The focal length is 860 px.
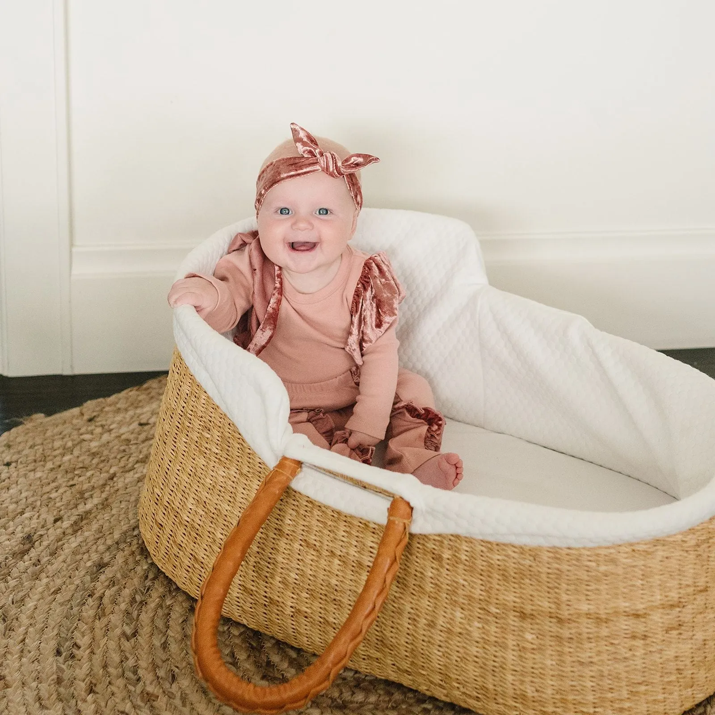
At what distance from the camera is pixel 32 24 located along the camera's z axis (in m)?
1.39

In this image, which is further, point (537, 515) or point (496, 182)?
point (496, 182)

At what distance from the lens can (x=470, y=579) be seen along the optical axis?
2.86 feet

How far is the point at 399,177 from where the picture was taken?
5.35ft

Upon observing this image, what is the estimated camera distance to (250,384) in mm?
941

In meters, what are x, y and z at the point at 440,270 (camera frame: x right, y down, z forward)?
(0.13, -0.14, 1.39)

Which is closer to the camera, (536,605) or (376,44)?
(536,605)

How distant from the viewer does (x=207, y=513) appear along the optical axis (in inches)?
41.2

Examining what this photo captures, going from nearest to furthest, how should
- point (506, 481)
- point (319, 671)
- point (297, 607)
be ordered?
1. point (319, 671)
2. point (297, 607)
3. point (506, 481)

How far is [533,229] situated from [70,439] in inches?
38.4

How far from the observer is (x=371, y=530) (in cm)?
90

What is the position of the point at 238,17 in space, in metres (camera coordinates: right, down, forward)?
(-0.20, -0.58, 1.45)

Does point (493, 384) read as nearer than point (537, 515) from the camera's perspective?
No

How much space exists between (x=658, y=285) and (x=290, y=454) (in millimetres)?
1175

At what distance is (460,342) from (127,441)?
0.58m

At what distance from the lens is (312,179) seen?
1.19m

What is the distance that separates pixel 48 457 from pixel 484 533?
809mm

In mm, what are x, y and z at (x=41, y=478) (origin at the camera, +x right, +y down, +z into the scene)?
(-485, 185, 1312)

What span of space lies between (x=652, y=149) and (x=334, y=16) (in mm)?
694

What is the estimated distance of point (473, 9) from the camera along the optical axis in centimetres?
152

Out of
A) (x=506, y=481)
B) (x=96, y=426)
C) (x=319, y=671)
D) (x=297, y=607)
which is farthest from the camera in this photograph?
(x=96, y=426)

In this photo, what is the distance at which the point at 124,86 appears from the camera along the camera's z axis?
147cm

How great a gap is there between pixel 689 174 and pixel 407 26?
26.5 inches
